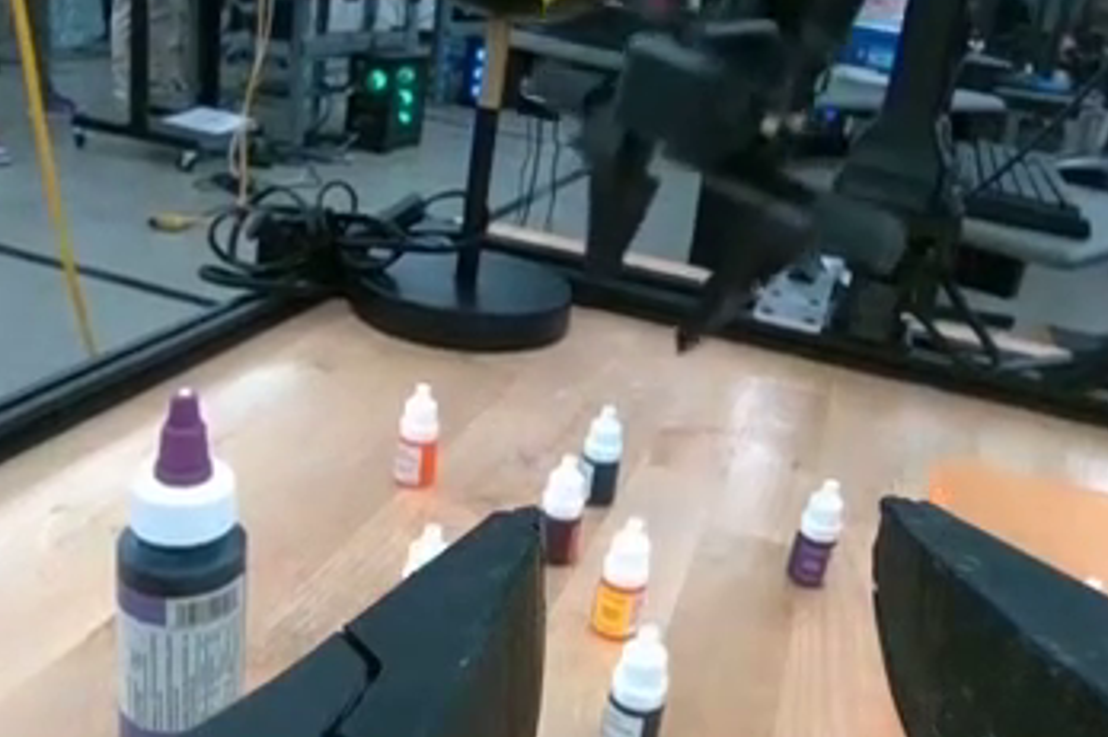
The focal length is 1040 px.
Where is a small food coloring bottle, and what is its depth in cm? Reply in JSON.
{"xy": [630, 559], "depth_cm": 39.7}
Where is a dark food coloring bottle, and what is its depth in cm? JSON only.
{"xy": [608, 432], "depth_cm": 49.5}
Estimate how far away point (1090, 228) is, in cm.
100.2
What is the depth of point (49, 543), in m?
0.406
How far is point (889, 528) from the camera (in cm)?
9.9
